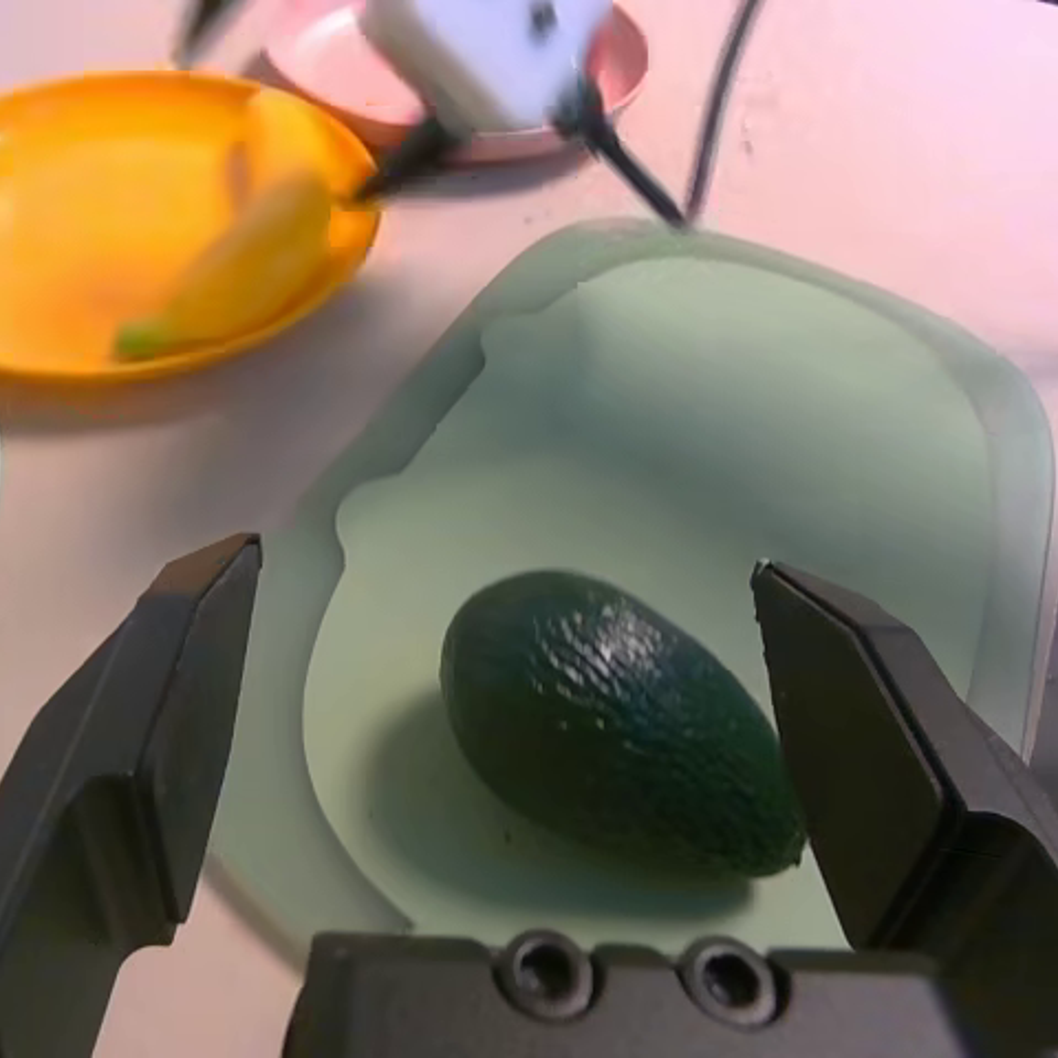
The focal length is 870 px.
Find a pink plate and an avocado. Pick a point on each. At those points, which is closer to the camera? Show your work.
Pink plate: at (320, 54), depth ≈ 44.9 cm
Avocado: at (600, 721), depth ≈ 18.1 cm
Compare the depths: 18.1 < 44.9
Answer: avocado
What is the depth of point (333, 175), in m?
0.359
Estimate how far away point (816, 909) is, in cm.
20.4
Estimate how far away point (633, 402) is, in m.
0.312
